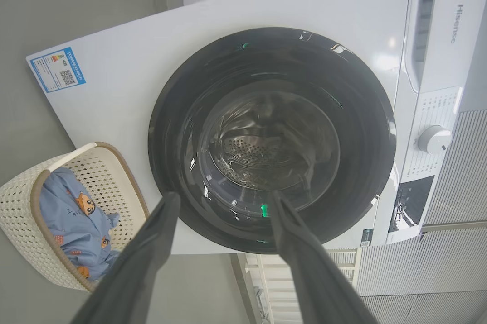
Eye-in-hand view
width of the round knob? No need to be exact. Write numbers in words. Five centimetres
Determine the distance from the door to the round knob. No need to be exact. Write numbers in words. Forty-nine centimetres
the depth at the round knob? No need to be exact. Write numbers in words. Forty-two centimetres
Find the depth of the door. No need to be exact. Write numbers in words. Forty-one centimetres
